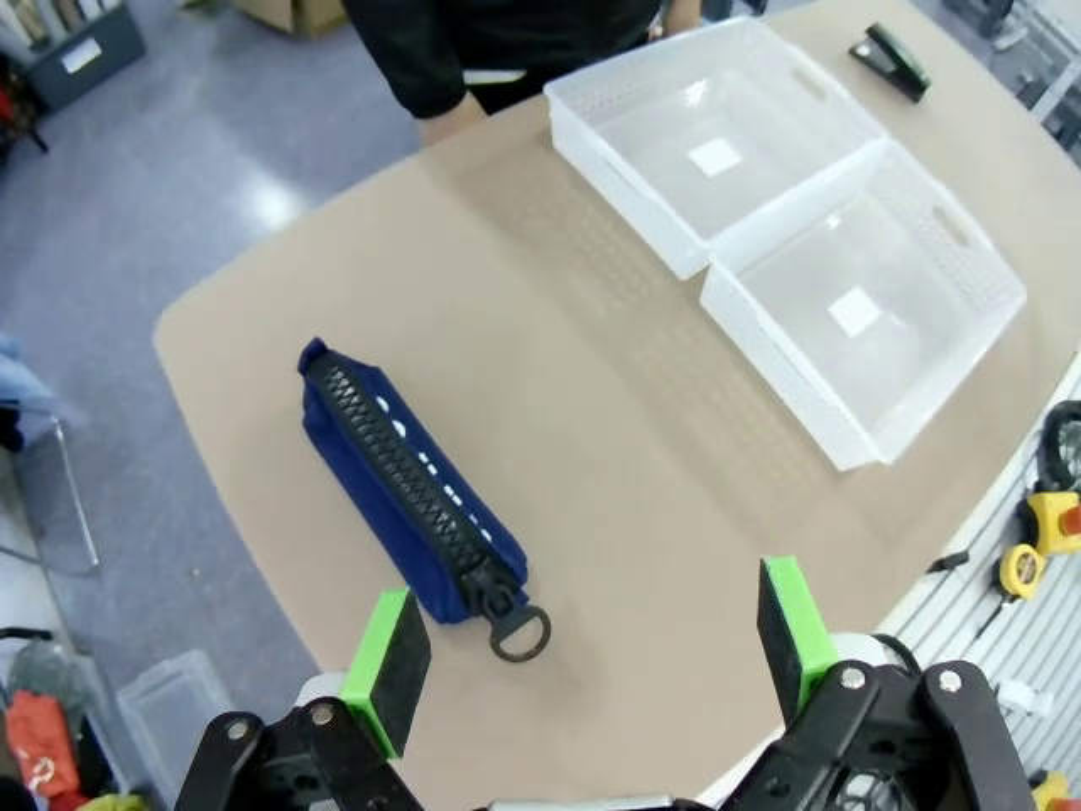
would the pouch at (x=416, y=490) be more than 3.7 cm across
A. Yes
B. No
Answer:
A. Yes
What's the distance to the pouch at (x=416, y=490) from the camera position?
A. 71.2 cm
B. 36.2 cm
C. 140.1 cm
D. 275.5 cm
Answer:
B. 36.2 cm
